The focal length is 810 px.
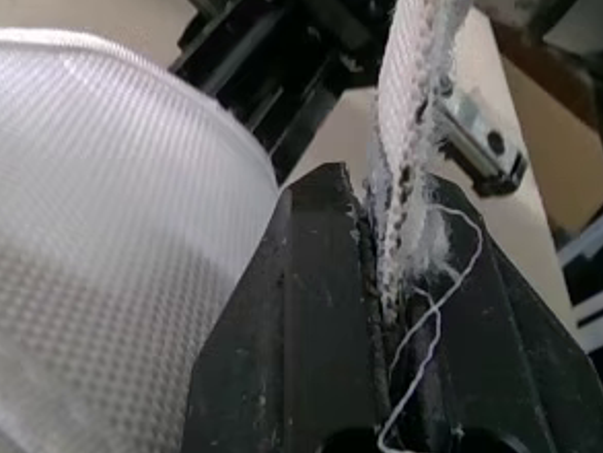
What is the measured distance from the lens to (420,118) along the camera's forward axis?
0.071 meters

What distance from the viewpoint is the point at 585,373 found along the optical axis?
0.066m

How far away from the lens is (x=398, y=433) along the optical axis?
63mm

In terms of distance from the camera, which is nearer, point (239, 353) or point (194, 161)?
point (239, 353)

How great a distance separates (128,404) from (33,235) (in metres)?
0.020

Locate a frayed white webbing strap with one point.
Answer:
(427, 3)

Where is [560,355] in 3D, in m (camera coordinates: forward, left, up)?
(0.067, -0.021, -0.010)

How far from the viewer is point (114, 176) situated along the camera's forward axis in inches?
3.94

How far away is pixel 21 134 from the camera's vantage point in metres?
0.093

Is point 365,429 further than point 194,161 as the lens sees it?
No

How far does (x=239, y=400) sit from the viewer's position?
62 millimetres

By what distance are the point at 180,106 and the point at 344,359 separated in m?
0.072

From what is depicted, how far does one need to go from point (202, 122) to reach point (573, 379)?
7.6cm

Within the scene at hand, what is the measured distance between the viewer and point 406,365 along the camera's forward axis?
65mm

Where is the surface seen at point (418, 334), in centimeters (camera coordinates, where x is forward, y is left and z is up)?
(6.6, -0.9, -0.8)

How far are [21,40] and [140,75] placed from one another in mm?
20

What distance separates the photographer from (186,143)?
0.119 meters

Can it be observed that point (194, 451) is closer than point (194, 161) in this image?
Yes
